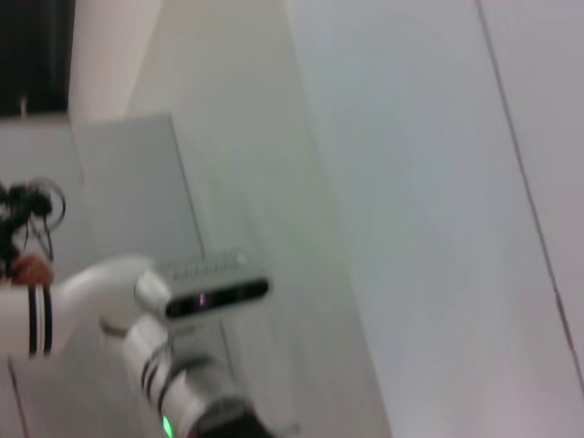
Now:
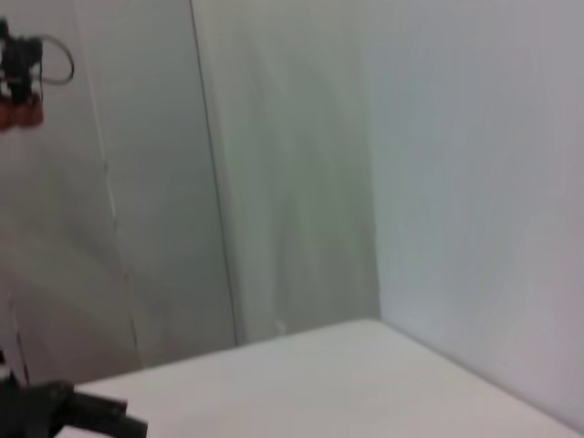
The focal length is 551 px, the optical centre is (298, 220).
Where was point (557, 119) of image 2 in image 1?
[487, 255]
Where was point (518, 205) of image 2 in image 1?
[478, 320]
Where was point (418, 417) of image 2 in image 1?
out of view
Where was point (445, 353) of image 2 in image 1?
out of view
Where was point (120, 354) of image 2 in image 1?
out of view
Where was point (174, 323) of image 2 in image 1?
out of view
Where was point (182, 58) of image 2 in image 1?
[189, 230]
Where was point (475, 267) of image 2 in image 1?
[461, 375]
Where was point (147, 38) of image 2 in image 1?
[158, 218]
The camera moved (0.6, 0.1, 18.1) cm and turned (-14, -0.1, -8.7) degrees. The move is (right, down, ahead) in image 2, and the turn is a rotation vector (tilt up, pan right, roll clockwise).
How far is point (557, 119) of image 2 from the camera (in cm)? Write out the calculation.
Match in image 1: (487, 255)
Lens distortion: small
Without the rotation = (487, 255) rotated by (14, 0.1, 8.7) degrees = (492, 149)
Parallax in x = 492 - 557 = -65 px
Pixels from centre = 492 - 298 = 194 px
Depth = (focal length × move right - pixels from centre × move ahead) / parallax = (551 × 0.6 - 194 × 18.1) / (-65) = (330.6 - 3511.4) / (-65) = -3180.8 / (-65) = 48.9 cm
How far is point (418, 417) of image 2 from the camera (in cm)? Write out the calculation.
Match in image 1: out of view, so can't triangulate
Estimated depth ≈ 58.1 cm
